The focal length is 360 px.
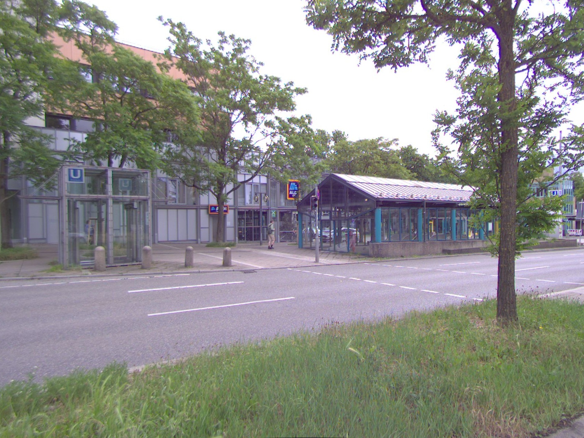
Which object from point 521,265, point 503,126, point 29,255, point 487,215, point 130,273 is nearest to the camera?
point 503,126

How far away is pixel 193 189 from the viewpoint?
29.9m

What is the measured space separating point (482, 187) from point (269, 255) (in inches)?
551

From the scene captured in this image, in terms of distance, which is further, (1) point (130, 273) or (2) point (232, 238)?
(2) point (232, 238)

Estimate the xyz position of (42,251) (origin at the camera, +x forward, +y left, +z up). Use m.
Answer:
(17.64, 11.80, -1.49)

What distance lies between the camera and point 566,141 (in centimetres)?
459

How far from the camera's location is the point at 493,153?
4.20 metres

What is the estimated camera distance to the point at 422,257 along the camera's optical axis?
17.7 m

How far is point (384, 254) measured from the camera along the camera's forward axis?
59.9ft

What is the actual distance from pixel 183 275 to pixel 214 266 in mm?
1735

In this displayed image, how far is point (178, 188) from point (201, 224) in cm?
331

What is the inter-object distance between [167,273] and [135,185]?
5110mm

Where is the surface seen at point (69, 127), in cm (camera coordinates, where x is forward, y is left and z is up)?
(2760, 1648, 655)

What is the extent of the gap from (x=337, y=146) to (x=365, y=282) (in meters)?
22.5

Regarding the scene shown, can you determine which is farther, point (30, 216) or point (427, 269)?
point (30, 216)

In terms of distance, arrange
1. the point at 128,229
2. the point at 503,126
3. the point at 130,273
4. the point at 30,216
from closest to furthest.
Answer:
the point at 503,126
the point at 130,273
the point at 128,229
the point at 30,216

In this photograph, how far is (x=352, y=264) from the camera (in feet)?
48.5

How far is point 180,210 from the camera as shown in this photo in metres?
29.2

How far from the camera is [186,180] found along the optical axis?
2665 cm

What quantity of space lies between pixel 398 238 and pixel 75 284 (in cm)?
1508

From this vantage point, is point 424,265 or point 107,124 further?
point 107,124

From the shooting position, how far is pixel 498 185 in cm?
423

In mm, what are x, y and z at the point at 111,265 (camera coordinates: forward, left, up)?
(13154, 6426, -1594)
